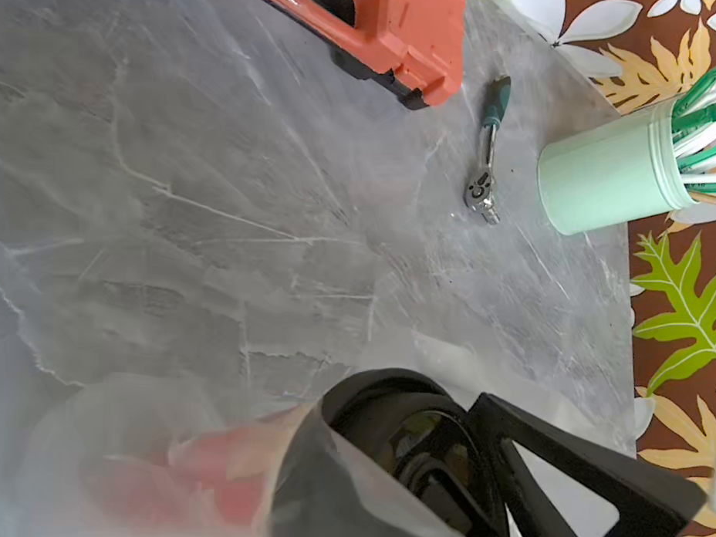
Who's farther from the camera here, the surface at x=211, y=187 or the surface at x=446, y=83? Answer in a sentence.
Looking at the surface at x=211, y=187 and the surface at x=446, y=83, the one further back is the surface at x=446, y=83.
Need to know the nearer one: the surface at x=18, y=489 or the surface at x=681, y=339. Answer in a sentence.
Between the surface at x=18, y=489 and the surface at x=681, y=339, the one that comes first in depth is the surface at x=18, y=489.
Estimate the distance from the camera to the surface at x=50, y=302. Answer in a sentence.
The camera sees the surface at x=50, y=302 at a depth of 11.6 in.
